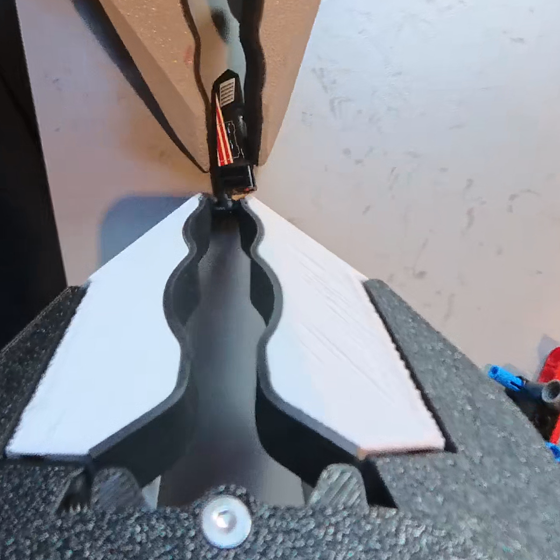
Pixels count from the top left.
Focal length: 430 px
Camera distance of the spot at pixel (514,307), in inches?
Its depth is about 6.5 inches.
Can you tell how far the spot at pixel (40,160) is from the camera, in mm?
Roughly 238 millimeters.
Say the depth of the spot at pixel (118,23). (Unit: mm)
The camera is 110 millimeters from the spot at pixel (118,23).
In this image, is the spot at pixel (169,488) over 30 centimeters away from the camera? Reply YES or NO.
NO.
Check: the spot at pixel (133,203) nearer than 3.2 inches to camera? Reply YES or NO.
NO.
